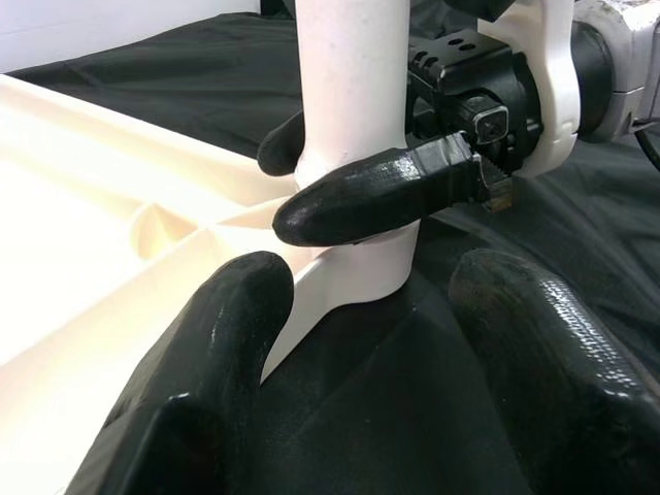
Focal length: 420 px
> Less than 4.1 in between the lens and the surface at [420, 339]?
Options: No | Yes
No
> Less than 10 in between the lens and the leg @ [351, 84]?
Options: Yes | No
Yes
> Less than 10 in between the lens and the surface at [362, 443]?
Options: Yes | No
Yes
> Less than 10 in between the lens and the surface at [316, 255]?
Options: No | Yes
Yes
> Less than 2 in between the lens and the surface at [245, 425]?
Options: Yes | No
No
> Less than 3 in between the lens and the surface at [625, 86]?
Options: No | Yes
No
